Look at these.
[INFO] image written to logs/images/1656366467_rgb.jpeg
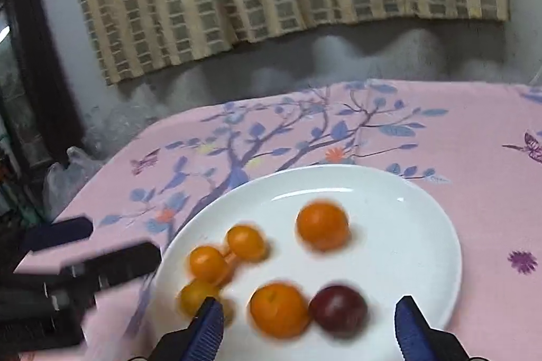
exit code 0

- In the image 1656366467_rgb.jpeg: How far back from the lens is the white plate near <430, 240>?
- 0.251 m
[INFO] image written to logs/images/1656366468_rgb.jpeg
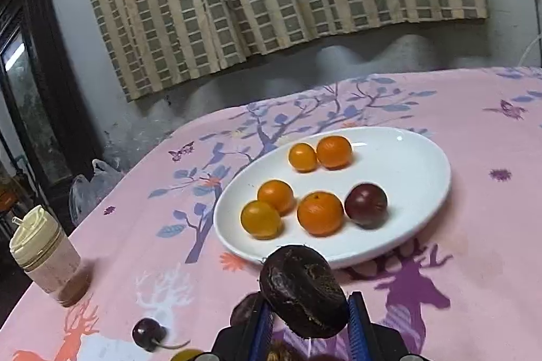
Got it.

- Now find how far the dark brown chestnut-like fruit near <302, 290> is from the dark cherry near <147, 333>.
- 0.218 m
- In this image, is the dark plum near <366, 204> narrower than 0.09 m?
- yes
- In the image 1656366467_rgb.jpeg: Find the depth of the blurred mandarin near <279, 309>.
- 0.211 m
